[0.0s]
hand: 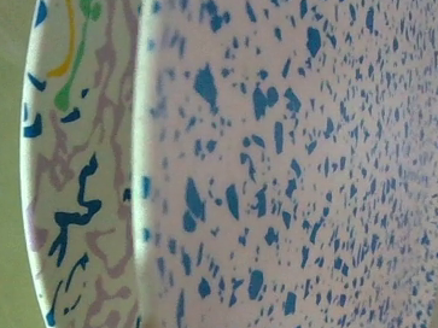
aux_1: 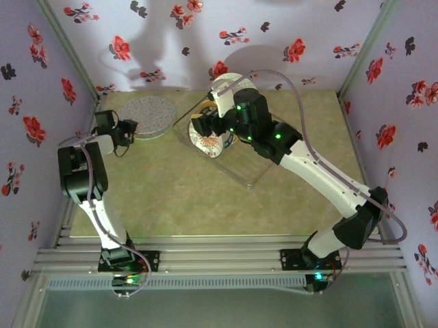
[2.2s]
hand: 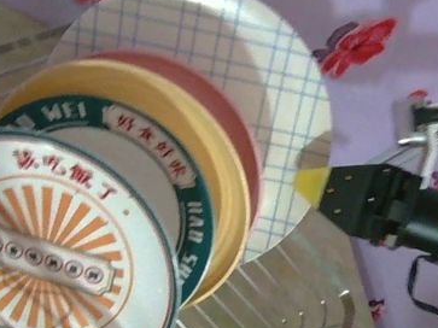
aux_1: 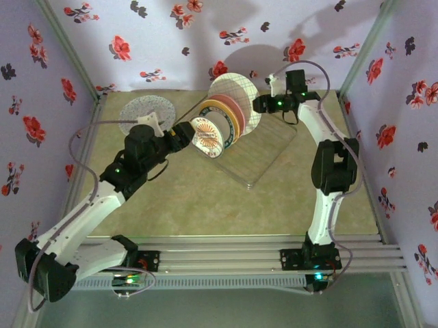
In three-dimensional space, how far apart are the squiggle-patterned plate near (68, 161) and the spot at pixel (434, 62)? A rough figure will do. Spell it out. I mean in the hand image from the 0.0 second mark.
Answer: Nineteen centimetres
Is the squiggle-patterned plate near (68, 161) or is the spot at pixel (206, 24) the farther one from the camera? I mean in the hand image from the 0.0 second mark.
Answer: The squiggle-patterned plate near (68, 161)
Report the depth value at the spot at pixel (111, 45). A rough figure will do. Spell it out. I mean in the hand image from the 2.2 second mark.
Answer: Forty-one centimetres
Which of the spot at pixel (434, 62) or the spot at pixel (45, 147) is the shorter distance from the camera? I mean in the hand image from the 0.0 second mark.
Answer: The spot at pixel (45, 147)
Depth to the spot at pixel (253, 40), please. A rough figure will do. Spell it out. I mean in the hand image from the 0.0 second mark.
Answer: Nine centimetres
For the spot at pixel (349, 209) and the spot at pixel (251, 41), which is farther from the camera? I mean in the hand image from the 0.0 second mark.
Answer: The spot at pixel (349, 209)
